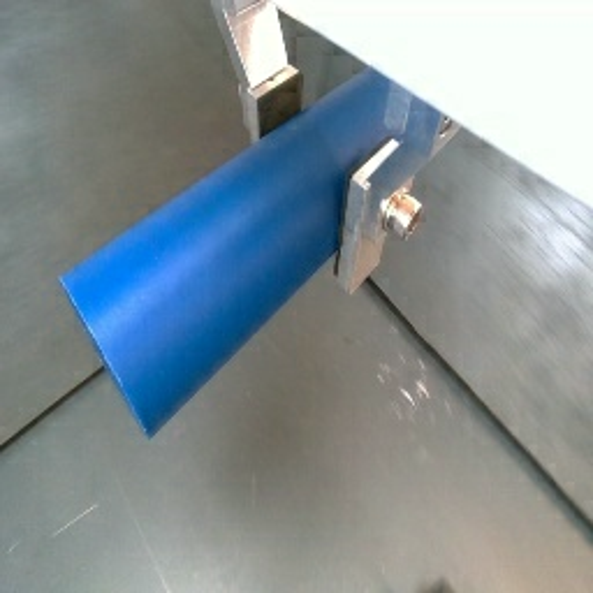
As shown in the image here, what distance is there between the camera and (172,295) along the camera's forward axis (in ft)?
0.313

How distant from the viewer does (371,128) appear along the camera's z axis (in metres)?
0.140

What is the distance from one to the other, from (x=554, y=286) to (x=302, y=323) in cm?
20.4

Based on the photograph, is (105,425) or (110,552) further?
(105,425)

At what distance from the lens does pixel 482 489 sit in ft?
0.917

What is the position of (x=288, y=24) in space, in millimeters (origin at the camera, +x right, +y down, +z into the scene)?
(-1, -202, 352)

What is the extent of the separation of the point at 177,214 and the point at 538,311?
0.292 meters

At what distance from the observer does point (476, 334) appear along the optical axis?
12.01 inches

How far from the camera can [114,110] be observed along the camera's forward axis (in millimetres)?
280

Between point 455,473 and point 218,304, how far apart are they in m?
0.256

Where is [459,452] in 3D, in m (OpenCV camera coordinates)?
(0.138, 0.093, 0.291)

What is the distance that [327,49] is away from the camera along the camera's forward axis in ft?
1.246

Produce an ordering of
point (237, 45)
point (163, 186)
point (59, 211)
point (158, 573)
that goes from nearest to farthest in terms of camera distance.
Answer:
point (237, 45) < point (158, 573) < point (59, 211) < point (163, 186)

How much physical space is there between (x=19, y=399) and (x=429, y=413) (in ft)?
1.052

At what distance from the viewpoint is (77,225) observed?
0.903 feet

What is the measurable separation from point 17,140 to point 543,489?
437 mm

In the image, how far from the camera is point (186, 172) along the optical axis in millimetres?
315

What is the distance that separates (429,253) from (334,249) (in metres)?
0.219

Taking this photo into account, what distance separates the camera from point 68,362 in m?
0.281

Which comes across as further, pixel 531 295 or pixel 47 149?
pixel 531 295

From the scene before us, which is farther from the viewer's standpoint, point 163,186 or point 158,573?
point 163,186

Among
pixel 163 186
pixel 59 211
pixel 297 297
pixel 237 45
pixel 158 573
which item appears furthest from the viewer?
pixel 297 297

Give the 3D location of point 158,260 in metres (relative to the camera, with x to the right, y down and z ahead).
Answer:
(-0.035, -0.008, 0.097)
